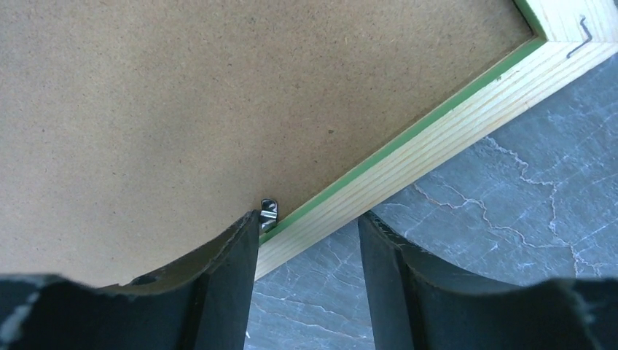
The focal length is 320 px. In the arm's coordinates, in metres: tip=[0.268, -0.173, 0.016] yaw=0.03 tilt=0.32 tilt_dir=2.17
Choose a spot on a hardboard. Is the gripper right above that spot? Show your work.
Hardboard: pixel (189, 109)
Going straight down, the gripper lands at: (309, 215)
Gap right in the image ≈ -0.050 m
Gap up in the image ≈ 0.050 m
Image right, in the arm's axes = (cos(yaw), sin(yaw)) = (cos(0.03), sin(0.03)) = (1.000, 0.030)
Image up, in the arm's axes = (-sin(yaw), cos(yaw)) = (-0.030, 1.000)
Move = gap right × image right + gap up × image up = -0.050 × (1.000, 0.030) + 0.050 × (-0.030, 1.000) = (-0.052, 0.049) m
Goal = tip + move = (0.268, -0.173) + (-0.052, 0.049) = (0.216, -0.124) m
Distance to move = √((-0.052)² + 0.049²) = 0.071 m
Lined up (within 0.02 m)? 0.071 ≥ 0.02, so no
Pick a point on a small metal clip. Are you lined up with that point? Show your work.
Small metal clip: pixel (269, 214)
Going straight down, the gripper lands at: (309, 215)
Gap right in the image ≈ -0.019 m
Gap up in the image ≈ 0.001 m
Image right, in the arm's axes = (cos(yaw), sin(yaw)) = (cos(0.03), sin(0.03)) = (1.000, 0.030)
Image up, in the arm's axes = (-sin(yaw), cos(yaw)) = (-0.030, 1.000)
Move = gap right × image right + gap up × image up = -0.019 × (1.000, 0.030) + 0.001 × (-0.030, 1.000) = (-0.019, 0.000) m
Goal = tip + move = (0.268, -0.173) + (-0.019, 0.000) = (0.249, -0.173) m
Distance to move = √((-0.019)² + 0.000²) = 0.019 m
Lined up (within 0.02 m)? 0.019 < 0.02, so yes
